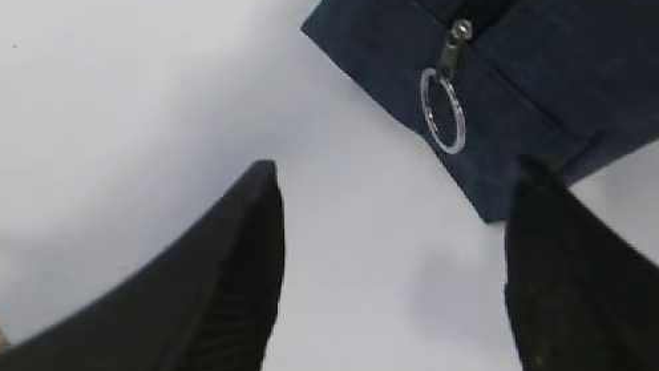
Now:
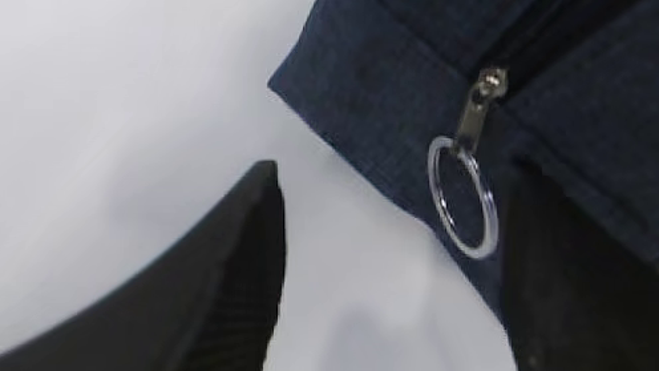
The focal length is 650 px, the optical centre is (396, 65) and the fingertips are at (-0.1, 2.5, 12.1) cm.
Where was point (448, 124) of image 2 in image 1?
[432, 59]
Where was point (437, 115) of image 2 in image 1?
[425, 51]
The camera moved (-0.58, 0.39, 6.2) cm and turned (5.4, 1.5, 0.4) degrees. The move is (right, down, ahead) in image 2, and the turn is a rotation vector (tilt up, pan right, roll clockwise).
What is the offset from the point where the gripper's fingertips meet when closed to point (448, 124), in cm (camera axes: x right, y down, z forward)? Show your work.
Same point in image 1: (432, 59)
Lens distortion: small
With the camera's turn undone = (432, 59) rotated by (-5.4, -1.5, -0.4) degrees = (415, 120)
Parallax in x = 415 - 448 = -33 px
Pixels from centre = 415 - 396 = 19 px
Depth = (focal length * move right - pixels from centre * move ahead) / parallax = (650 * (-0.58) - 19 * 6.2) / (-33) = (-377 - 117.8) / (-33) = -494.8 / (-33) = 15.0 cm
Right of the camera = (x - centre x) * depth / focal length = (448 - 396) * 15.0 / 650 = 1.2 cm
Down from the camera = (y - centre y) * depth / focal length = (124 - 65) * 15.0 / 650 = 1.4 cm
Offset = (right, down, depth) - fingertips = (1.2, 1.4, 15.0) - (-0.1, 2.5, 12.1) = (1.3, -1.1, 2.9) cm
If I closed now, would that point be between the fingertips? no
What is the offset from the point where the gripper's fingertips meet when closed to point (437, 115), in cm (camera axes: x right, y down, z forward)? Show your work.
Same point in image 1: (425, 51)
Lens distortion: small
With the camera's turn undone = (425, 51) rotated by (-5.4, -1.5, -0.4) degrees = (408, 112)
Parallax in x = 408 - 437 = -29 px
Pixels from centre = 408 - 396 = 12 px
Depth = (focal length * move right - pixels from centre * move ahead) / parallax = (650 * (-0.58) - 12 * 6.2) / (-29) = (-377 - 74.4) / (-29) = -451.4 / (-29) = 15.6 cm
Right of the camera = (x - centre x) * depth / focal length = (437 - 396) * 15.6 / 650 = 1.0 cm
Down from the camera = (y - centre y) * depth / focal length = (115 - 65) * 15.6 / 650 = 1.2 cm
Offset = (right, down, depth) - fingertips = (1.0, 1.2, 15.6) - (-0.1, 2.5, 12.1) = (1.1, -1.3, 3.5) cm
If I closed now, would that point be between the fingertips? no
